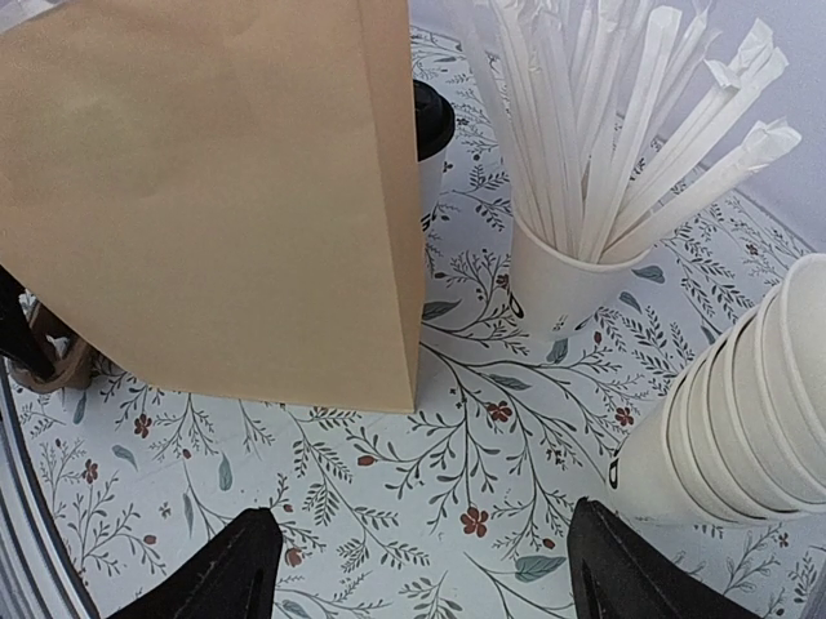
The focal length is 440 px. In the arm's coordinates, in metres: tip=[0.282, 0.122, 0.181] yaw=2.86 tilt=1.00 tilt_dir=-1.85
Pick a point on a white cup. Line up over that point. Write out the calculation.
White cup: at (558, 290)
Spot straight below the gripper: (425, 544)
Error right in the picture ≈ 0.080 m
Error up in the picture ≈ 0.129 m
Picture right, in the arm's axes = (cos(yaw), sin(yaw)) = (cos(2.86), sin(2.86)) = (-0.961, 0.278)
Picture up, in the arm's axes = (-sin(yaw), cos(yaw)) = (-0.278, -0.961)
Move = error right * picture right + error up * picture up = 0.080 * (-0.961, 0.278) + 0.129 * (-0.278, -0.961) = (-0.113, -0.102) m
Goal = tip + move = (0.282, 0.122) + (-0.113, -0.102) = (0.169, 0.020) m
Distance to move = sqrt((-0.113)^2 + (-0.102)^2) = 0.152 m
Lined up before moving (within 0.02 m)? 0.152 >= 0.02, so no
